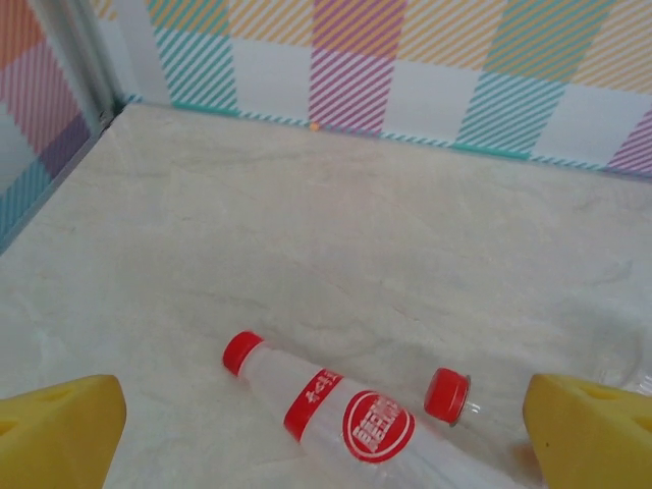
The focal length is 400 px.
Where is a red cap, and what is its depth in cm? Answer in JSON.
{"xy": [246, 340], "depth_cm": 26.2}
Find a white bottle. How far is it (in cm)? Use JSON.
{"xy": [365, 440], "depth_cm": 20.5}
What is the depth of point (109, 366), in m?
0.27
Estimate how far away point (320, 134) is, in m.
0.45
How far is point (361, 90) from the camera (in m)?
0.44
